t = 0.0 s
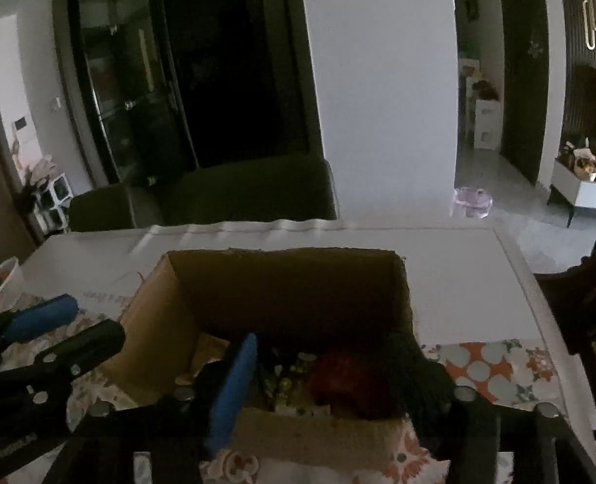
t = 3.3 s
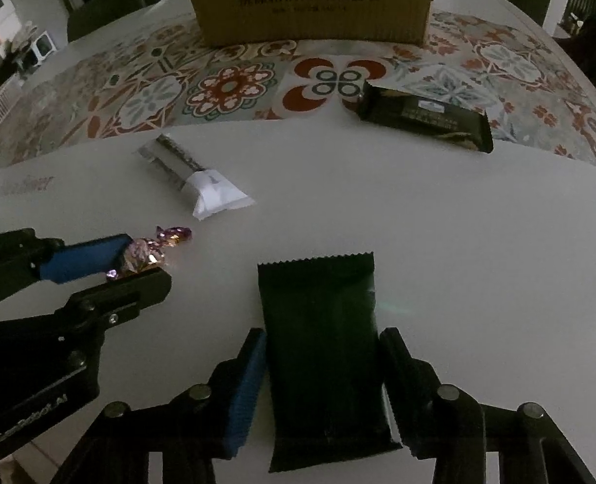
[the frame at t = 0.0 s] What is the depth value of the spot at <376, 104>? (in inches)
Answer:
About 43.6 inches
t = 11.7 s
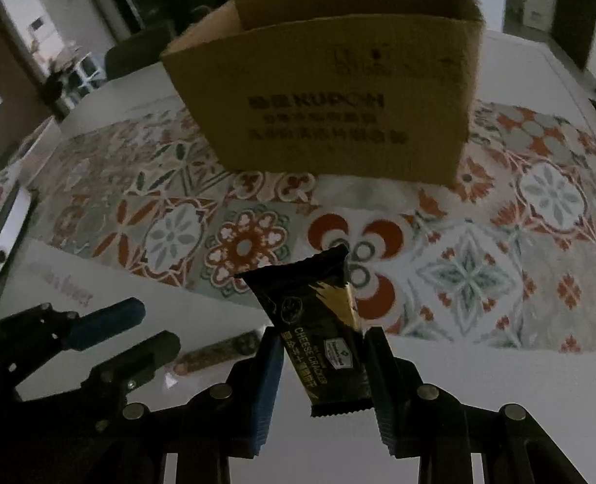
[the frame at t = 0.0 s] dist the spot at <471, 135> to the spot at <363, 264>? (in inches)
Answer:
About 133.7 inches
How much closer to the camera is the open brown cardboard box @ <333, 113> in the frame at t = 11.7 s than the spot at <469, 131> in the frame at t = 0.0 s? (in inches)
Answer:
103.2 inches
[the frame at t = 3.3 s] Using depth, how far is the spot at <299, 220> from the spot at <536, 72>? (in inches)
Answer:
About 12.2 inches
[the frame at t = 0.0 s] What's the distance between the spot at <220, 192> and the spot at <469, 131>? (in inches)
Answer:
About 126.2 inches
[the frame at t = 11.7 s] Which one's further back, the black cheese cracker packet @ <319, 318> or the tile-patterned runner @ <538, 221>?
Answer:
The tile-patterned runner
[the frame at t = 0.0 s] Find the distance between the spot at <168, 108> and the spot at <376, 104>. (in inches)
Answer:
About 42.2 inches
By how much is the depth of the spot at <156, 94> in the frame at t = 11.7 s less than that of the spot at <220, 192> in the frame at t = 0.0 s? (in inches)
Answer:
5.4 inches
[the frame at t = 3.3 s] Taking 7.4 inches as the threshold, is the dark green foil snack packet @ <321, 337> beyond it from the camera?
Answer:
Nope
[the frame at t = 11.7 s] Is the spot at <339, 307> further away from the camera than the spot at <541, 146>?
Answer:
Nope
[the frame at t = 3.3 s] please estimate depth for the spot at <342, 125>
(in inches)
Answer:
About 7.2 inches
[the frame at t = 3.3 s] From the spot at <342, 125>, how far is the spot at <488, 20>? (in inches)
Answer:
About 13.7 inches
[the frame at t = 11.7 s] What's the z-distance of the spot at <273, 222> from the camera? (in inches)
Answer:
About 10.2 inches
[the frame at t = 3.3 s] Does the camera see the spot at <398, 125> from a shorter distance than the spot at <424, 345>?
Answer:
Nope
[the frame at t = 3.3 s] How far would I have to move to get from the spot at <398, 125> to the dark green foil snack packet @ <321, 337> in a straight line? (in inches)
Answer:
About 5.4 inches
